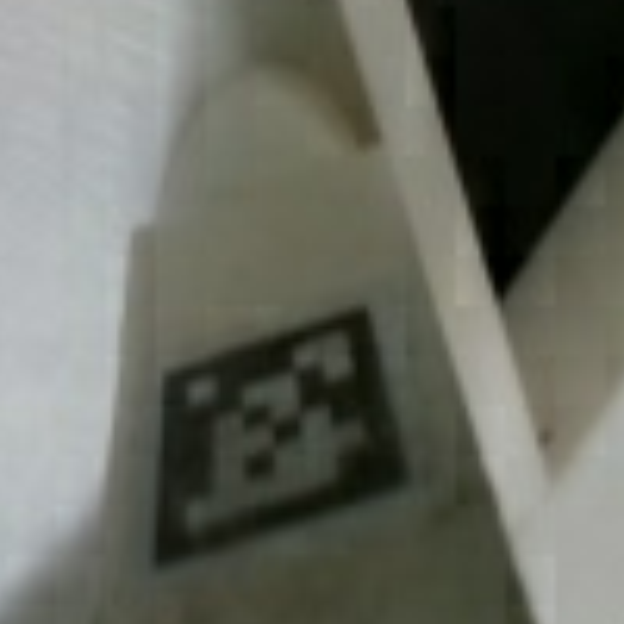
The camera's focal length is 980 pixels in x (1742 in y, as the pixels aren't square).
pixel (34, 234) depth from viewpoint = 5.6 in.
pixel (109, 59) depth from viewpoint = 5.4 in.
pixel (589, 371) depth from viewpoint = 5.1 in.
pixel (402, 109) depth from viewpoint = 4.7 in.
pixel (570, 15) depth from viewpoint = 5.6 in.
